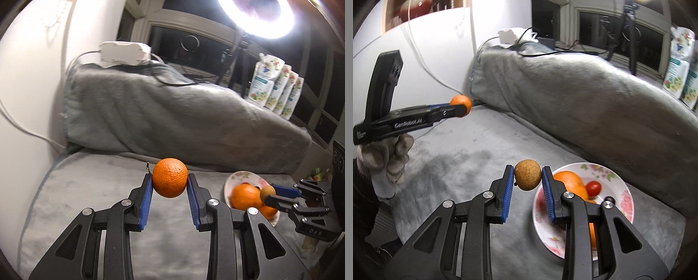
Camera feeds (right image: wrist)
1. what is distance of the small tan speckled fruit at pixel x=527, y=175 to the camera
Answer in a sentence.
From the viewpoint of this photo, the small tan speckled fruit at pixel x=527, y=175 is 114 millimeters away.
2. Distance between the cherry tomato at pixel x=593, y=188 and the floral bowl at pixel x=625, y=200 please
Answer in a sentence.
The cherry tomato at pixel x=593, y=188 and the floral bowl at pixel x=625, y=200 are 73 millimeters apart.
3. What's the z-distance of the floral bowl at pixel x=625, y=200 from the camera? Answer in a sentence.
The floral bowl at pixel x=625, y=200 appears at a camera distance of 166 millimeters.
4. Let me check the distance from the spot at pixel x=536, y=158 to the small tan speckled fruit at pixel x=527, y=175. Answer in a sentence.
The spot at pixel x=536, y=158 and the small tan speckled fruit at pixel x=527, y=175 sit about 172 millimeters from each other.
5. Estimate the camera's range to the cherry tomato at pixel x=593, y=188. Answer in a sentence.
Looking through the camera, the cherry tomato at pixel x=593, y=188 is about 193 millimeters away.
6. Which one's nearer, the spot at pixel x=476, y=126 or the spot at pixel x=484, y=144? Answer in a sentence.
Between the spot at pixel x=484, y=144 and the spot at pixel x=476, y=126, the nearer to the camera turns out to be the spot at pixel x=484, y=144.
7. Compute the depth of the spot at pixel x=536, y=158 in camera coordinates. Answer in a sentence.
The distance between the lens and the spot at pixel x=536, y=158 is 284 millimeters.
